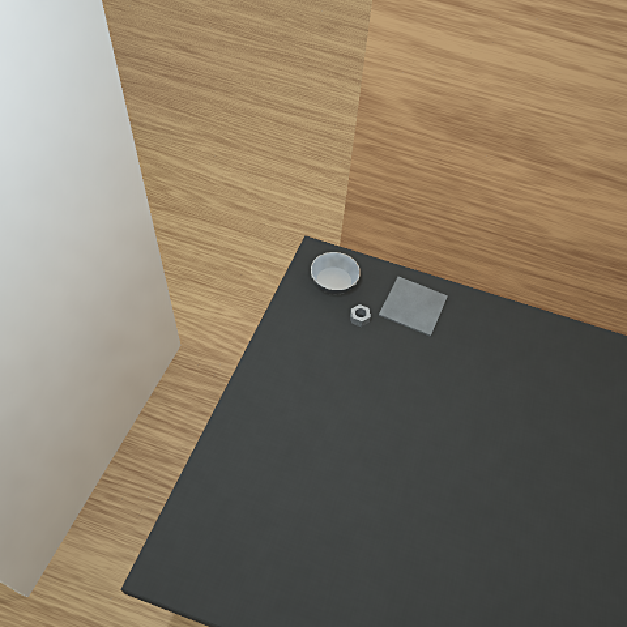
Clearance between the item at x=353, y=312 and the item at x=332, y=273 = 0.034 m
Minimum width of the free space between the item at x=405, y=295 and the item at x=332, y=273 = 0.061 m
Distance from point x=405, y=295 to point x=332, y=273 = 0.141 m
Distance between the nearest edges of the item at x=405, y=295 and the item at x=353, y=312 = 0.019 m
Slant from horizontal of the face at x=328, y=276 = 1°
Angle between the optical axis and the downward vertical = 36°
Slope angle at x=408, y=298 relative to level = 0°
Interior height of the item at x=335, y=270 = 0.028 m
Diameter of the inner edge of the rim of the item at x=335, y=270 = 0.085 m
